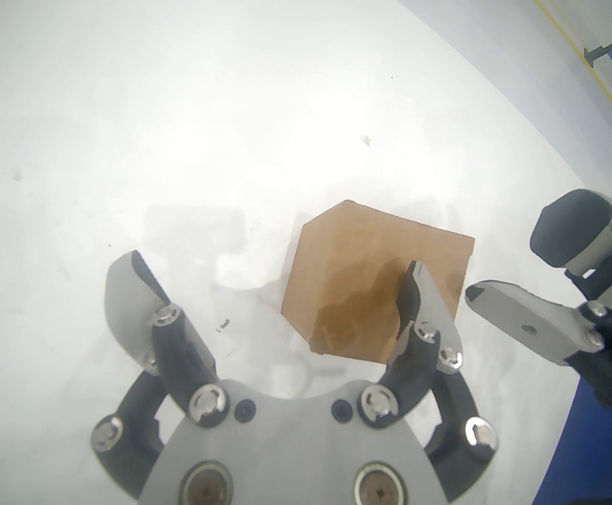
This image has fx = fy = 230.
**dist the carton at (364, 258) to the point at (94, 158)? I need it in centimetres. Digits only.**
19.9

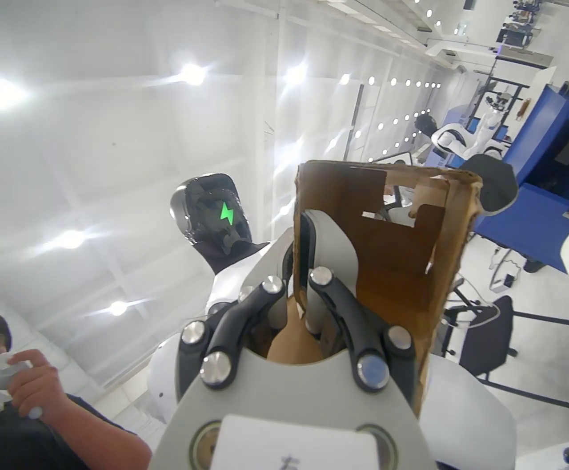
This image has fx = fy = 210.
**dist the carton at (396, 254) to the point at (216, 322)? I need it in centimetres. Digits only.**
13.2

